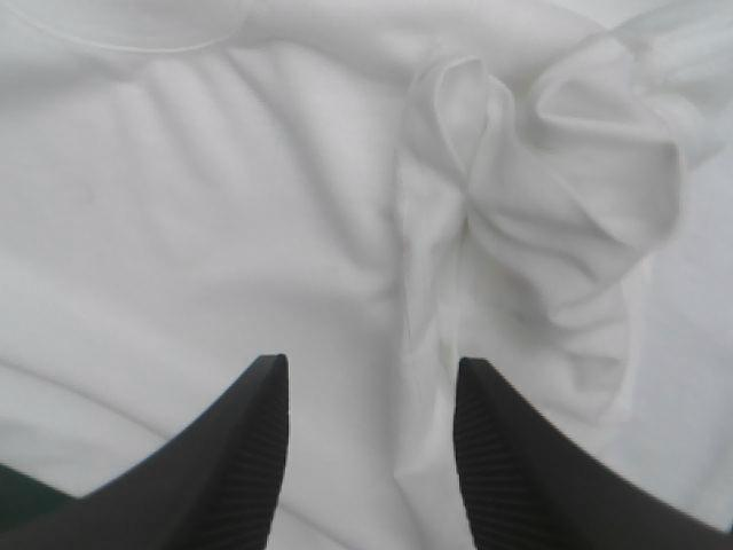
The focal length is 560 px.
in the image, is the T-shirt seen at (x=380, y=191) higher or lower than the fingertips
Higher.

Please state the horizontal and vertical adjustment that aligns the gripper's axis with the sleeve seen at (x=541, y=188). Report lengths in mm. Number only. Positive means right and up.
[49, 31]

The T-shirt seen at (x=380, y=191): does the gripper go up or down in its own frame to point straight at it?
up

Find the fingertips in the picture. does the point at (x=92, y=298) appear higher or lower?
Higher.

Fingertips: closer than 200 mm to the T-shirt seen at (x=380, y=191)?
Yes.

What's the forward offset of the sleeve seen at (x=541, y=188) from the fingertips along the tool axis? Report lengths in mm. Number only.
57

